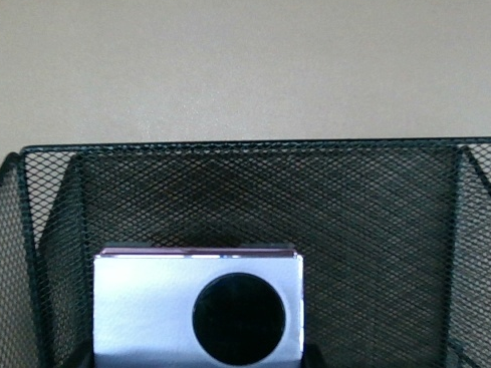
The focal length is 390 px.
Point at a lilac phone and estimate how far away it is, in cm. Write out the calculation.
Location: (198, 347)
Edge pixels: (93, 350), (303, 350)
Size in pixels = 303 - 93 = 210 px
Physical size ≈ 7.4 cm
Distance from the camera = focal length · physical size / size in pixels = 390 · 7.4 / 210 = 13.7 cm
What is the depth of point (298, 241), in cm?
25.3
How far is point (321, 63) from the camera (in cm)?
24.0
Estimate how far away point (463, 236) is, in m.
0.249
